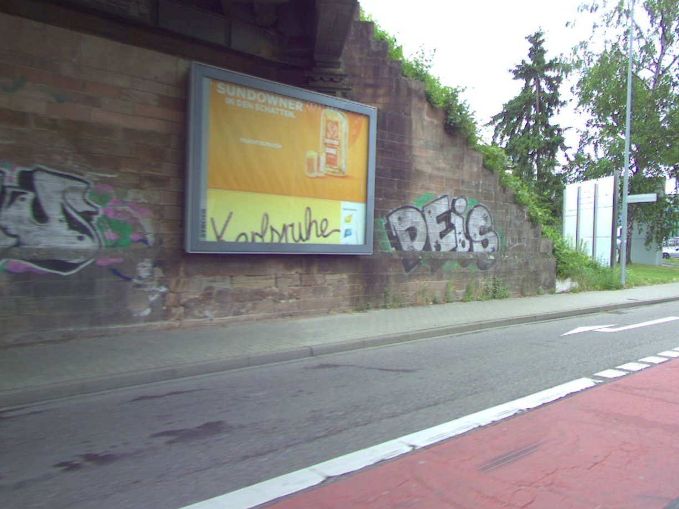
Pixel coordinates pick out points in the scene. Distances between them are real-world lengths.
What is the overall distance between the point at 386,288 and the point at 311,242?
2.37 m

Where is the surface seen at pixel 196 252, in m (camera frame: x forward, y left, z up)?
(8.67, 2.27, 0.02)

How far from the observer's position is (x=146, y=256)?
26.6 feet

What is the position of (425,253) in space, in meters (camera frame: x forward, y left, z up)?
(12.36, -1.93, 0.02)

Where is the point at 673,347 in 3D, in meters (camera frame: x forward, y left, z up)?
(8.48, -5.12, -1.37)

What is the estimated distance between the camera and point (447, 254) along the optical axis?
42.2 feet

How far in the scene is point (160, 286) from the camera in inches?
325

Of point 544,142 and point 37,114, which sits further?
point 544,142

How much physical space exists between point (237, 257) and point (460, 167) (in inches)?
253

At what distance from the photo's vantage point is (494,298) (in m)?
13.9

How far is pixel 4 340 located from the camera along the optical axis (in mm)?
6945

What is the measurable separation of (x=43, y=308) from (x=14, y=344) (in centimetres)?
54

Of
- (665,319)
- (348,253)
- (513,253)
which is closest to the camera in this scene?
(348,253)

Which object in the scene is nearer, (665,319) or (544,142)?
(665,319)

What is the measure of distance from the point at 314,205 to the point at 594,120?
33.4 m

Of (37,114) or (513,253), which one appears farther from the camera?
(513,253)

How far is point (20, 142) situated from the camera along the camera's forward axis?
7.03m

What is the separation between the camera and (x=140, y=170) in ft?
26.4

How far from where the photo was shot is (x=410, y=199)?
1207 centimetres

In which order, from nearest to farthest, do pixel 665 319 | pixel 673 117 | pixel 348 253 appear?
pixel 348 253
pixel 665 319
pixel 673 117

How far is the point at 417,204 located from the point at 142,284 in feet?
20.8

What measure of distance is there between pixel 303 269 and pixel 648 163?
29.4m

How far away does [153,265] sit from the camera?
8.18 m
